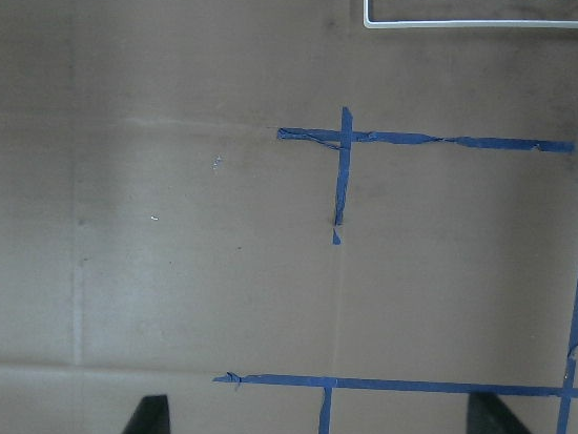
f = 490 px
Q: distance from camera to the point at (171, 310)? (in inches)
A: Depth: 18.5 inches.
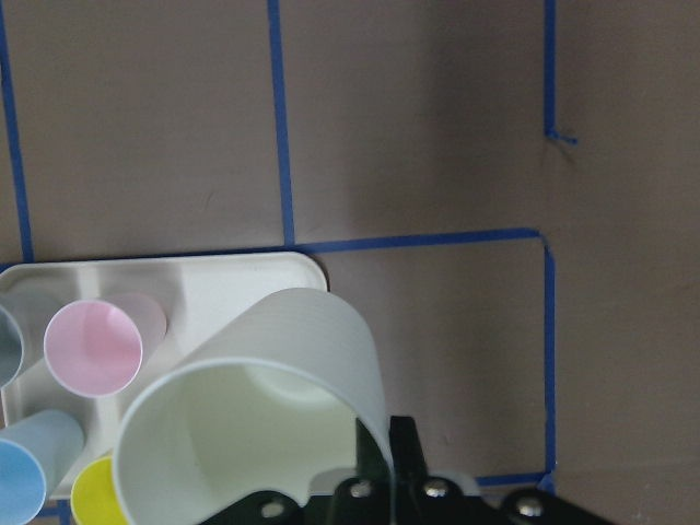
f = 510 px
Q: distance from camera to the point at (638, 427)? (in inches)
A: Depth: 19.6 inches.
